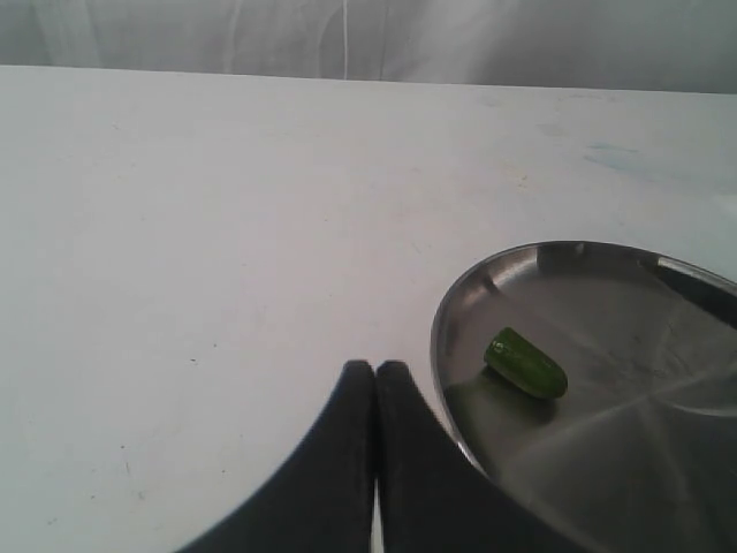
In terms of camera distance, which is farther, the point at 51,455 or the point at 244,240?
the point at 244,240

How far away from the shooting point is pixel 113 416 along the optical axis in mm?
287

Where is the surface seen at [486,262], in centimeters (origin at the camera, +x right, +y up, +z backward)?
(8.4, -0.8, -39.8)

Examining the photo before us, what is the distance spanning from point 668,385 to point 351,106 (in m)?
0.456

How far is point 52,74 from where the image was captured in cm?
67.2

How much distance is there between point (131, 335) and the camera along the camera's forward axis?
333mm

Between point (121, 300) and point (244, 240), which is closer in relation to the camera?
point (121, 300)

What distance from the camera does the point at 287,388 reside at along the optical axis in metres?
0.308

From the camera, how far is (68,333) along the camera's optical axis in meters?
0.331

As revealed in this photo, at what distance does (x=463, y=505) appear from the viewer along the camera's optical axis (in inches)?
2.67

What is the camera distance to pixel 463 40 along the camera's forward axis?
2.352ft

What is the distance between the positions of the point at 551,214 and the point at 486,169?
0.292 feet

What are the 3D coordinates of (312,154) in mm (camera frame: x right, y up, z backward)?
(-53, 93, -551)

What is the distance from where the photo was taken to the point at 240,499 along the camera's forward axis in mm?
255

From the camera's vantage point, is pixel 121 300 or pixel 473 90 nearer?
pixel 121 300

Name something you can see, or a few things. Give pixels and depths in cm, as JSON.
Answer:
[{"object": "vegetable", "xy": [525, 363], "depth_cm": 31.3}]

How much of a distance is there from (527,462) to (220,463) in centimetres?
15.0

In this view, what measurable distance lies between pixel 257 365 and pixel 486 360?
0.131m
